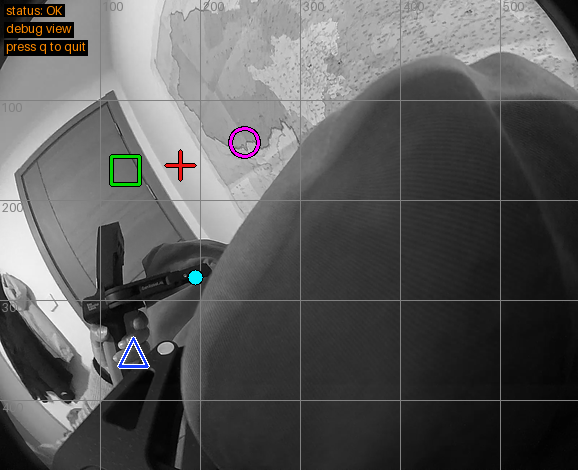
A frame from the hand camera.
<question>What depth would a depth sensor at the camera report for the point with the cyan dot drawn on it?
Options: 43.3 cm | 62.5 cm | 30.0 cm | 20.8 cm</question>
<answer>30.0 cm</answer>
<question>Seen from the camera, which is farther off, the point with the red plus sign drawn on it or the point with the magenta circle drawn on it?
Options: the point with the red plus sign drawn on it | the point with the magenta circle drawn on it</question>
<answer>the point with the red plus sign drawn on it</answer>
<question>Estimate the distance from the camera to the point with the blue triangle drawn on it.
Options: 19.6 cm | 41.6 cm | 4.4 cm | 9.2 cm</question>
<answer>19.6 cm</answer>
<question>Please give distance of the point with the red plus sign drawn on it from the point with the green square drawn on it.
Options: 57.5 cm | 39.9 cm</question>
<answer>57.5 cm</answer>
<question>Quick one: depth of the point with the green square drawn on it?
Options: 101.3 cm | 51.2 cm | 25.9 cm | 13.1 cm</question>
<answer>101.3 cm</answer>
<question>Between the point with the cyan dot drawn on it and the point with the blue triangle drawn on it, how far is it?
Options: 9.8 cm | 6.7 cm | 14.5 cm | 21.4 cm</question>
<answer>14.5 cm</answer>
